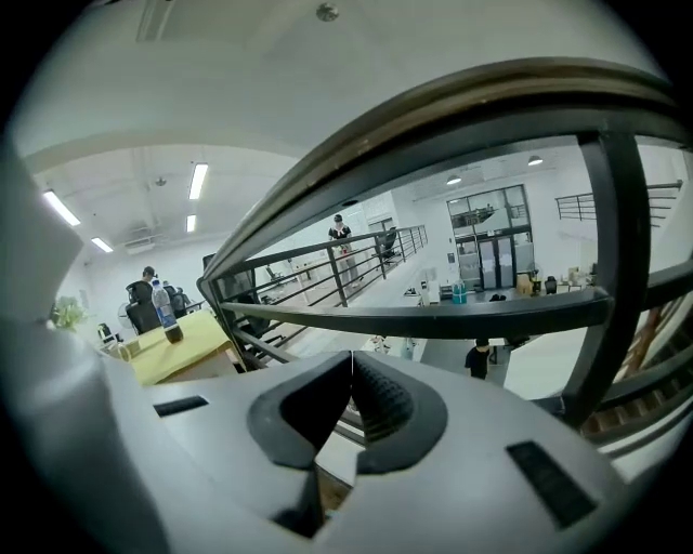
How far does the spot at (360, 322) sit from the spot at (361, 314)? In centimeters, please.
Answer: 1.3
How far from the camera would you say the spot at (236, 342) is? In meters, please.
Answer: 0.929
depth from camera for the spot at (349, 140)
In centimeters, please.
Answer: 14.0
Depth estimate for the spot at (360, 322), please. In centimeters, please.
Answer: 23.1
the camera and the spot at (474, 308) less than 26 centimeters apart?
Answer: yes
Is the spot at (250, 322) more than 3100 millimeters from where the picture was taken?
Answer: no
